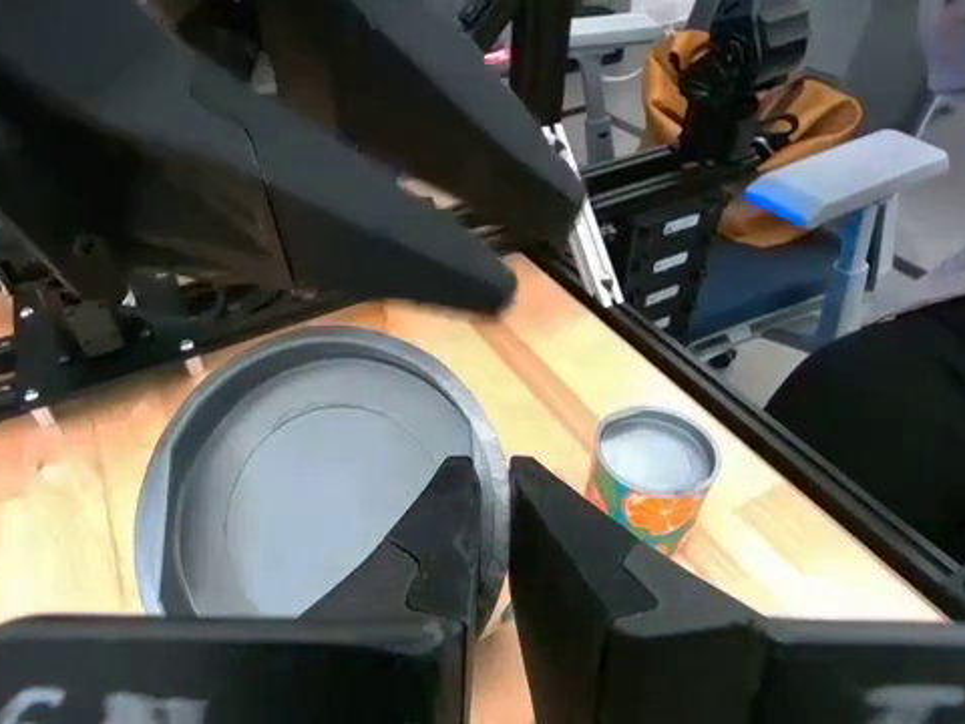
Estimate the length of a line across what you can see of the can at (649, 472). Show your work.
Real span ≈ 6.0 cm
Endpoints: (596, 446), (704, 500)
Span in pixels = √((704 − 596)² + (500 − 446)²) = 121 px
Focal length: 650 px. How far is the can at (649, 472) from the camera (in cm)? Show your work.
Depth = focal length × real span ÷ span in pixels = 650 × 6.0 ÷ 121 = 32.2 cm
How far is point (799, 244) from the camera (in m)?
1.044
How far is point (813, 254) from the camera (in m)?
1.022
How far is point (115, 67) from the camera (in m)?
0.090
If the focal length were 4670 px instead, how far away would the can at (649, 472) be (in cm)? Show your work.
Depth = focal length × real span ÷ span in pixels = 4670 × 6.0 ÷ 121 = 231.6 cm
